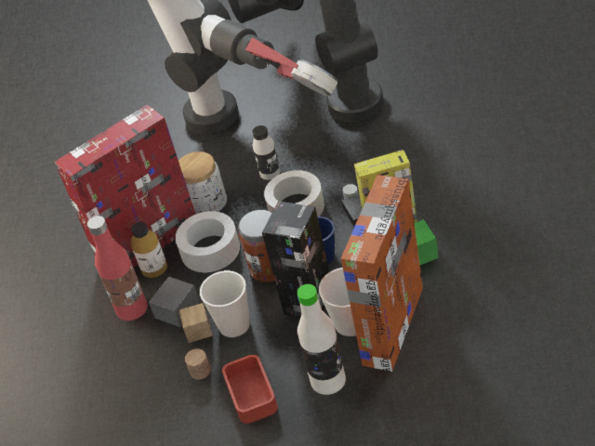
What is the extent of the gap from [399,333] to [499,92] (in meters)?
0.689

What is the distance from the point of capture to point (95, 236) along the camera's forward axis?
1939 mm

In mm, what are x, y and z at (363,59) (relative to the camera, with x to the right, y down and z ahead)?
(134, -331, 2268)

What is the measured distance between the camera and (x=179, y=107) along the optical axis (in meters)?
2.492

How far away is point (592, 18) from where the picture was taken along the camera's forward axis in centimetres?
247.4

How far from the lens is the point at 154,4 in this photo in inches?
87.91

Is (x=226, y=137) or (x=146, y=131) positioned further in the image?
(x=226, y=137)

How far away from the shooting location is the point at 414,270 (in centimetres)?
193.8

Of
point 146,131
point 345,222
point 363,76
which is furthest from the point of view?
point 363,76

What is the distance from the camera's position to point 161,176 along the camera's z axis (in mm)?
2095

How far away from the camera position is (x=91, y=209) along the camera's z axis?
2.026m

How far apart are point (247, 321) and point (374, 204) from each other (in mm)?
360

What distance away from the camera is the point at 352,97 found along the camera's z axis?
233.6 centimetres

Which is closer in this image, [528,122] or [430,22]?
[528,122]

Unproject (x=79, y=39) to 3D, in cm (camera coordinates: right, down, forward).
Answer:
(-53.2, -44.8, 274.3)

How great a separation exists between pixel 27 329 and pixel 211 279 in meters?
0.386

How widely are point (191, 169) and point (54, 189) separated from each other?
366 millimetres
